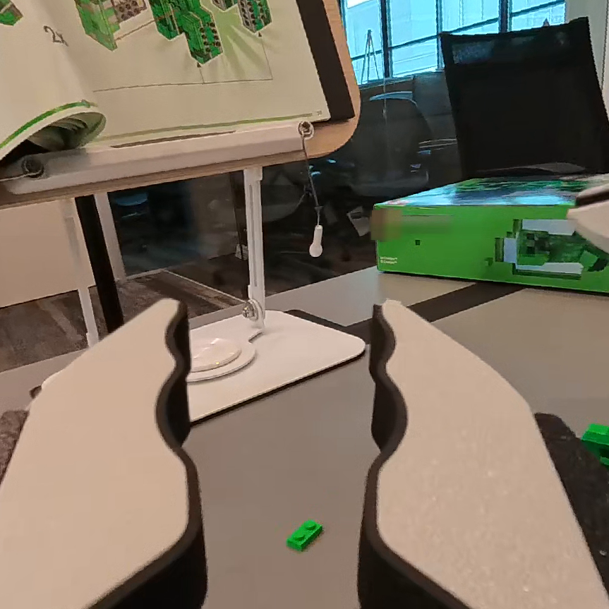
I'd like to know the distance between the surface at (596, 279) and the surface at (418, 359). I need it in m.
0.461 meters

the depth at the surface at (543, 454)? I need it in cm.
8.5 centimeters

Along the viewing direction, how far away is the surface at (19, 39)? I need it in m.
0.290 meters

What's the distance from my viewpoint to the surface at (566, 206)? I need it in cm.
50.7 centimeters

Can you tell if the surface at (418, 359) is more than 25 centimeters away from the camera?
No

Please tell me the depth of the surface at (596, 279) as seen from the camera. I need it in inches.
19.8 inches

